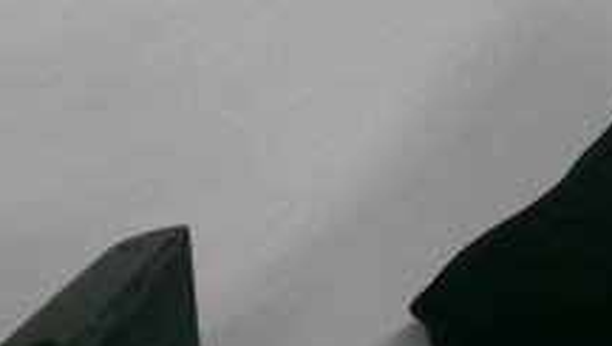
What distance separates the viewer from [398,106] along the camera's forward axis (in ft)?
0.582

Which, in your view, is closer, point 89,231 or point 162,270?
point 162,270

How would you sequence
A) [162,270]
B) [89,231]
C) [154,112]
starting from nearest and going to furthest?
[162,270] → [89,231] → [154,112]

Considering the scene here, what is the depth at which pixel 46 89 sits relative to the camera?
15.7 centimetres

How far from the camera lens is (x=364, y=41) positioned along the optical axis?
189 millimetres

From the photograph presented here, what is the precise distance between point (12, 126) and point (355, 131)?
8.3 centimetres

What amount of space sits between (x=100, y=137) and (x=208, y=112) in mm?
27

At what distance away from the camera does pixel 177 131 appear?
15.8cm

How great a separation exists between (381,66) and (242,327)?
0.298 feet

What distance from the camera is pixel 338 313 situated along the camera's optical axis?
138 mm

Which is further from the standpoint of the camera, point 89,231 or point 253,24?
point 253,24

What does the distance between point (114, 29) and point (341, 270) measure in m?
0.089

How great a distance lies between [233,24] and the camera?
18.2cm

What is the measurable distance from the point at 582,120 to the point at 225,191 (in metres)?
0.116

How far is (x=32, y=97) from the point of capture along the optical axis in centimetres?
15.5

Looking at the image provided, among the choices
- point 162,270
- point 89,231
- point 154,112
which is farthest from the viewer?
point 154,112

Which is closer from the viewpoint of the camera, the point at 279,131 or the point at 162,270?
the point at 162,270

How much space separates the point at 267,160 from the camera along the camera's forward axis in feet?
0.519

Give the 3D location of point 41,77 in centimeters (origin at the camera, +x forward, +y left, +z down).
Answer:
(15.9, 6.4, -2.3)

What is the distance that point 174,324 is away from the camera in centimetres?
9.2

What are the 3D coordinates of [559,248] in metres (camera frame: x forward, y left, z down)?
(0.097, -0.042, 0.012)

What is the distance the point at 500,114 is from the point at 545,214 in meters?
0.089

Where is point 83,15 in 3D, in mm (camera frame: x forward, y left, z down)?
(173, 58, -41)
